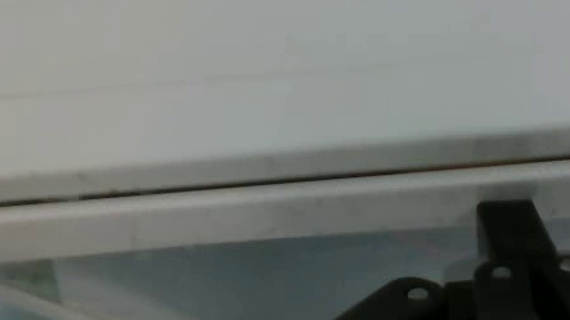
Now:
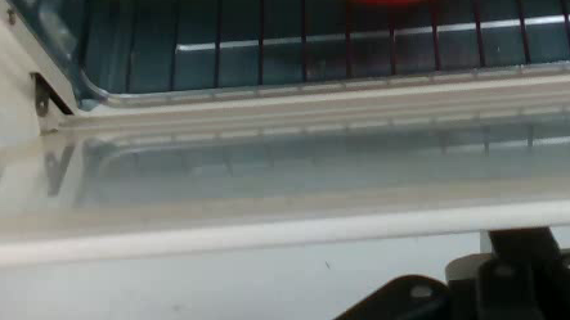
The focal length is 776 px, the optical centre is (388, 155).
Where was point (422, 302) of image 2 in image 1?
on the gripper
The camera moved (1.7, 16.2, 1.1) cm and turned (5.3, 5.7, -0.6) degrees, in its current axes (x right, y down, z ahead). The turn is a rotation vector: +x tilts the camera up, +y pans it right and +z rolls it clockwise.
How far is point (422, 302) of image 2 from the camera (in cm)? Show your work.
In image 1: it moves with the camera, so can't triangulate
Estimated depth ≈ 13.7 cm
